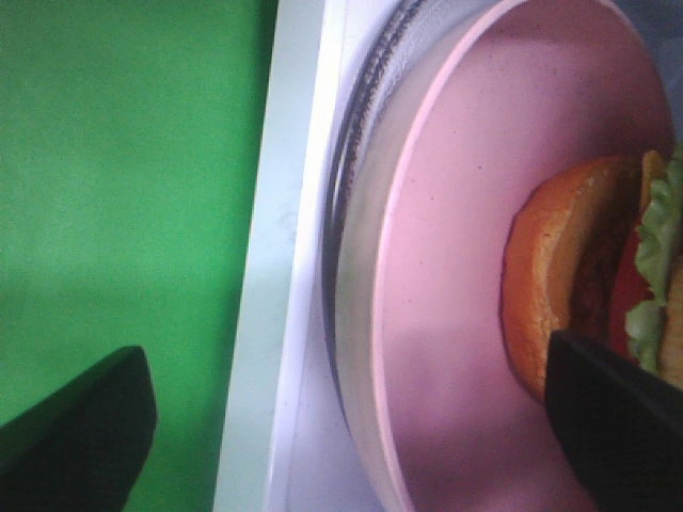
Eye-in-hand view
Operator: For the hand to aim right at the pink plate located at (x=539, y=85), up or down according to its camera? Format: JSON
Robot: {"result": "up"}
Operator: Aligning with the burger located at (x=593, y=258). Lateral correction? Vertical correction? Answer in inches. Roughly is fine. Format: JSON Count left and down as positive.
Robot: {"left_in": -3, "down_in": 0}
Operator: Along the gripper's pointing direction, how far is the fingertip plane from the pink plate located at (x=539, y=85)? Answer in inches. Roughly is fine. Format: JSON
Robot: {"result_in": 4}
